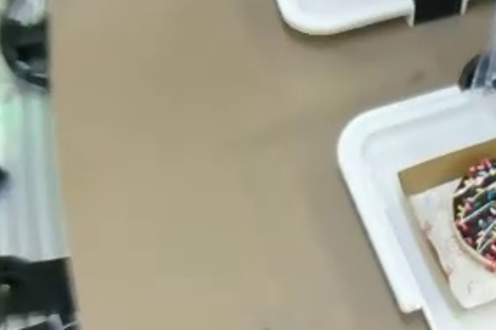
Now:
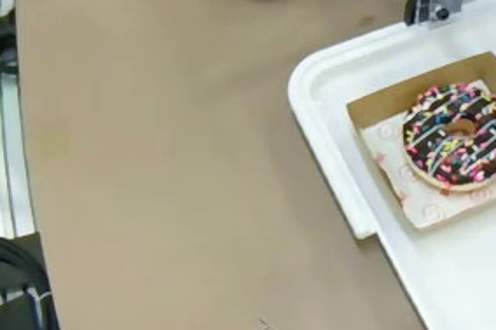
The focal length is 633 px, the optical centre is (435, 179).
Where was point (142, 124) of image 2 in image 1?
[182, 169]
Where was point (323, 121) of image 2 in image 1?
[373, 185]
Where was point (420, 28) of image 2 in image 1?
[473, 94]
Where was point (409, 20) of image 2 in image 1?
[464, 85]
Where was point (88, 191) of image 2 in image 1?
[124, 235]
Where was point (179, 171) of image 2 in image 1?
[220, 224]
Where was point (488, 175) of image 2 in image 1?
out of view
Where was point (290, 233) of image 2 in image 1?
[333, 299]
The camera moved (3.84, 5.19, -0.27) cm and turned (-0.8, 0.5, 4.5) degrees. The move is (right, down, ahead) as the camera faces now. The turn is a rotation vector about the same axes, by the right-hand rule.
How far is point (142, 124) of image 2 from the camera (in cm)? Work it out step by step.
Match in image 1: (182, 169)
Lens distortion: too large to triangulate
Depth by eye ≈ 53.7 cm
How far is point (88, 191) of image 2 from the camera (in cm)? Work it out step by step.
Match in image 1: (124, 235)
Lens distortion: too large to triangulate
Depth by eye ≈ 50.1 cm
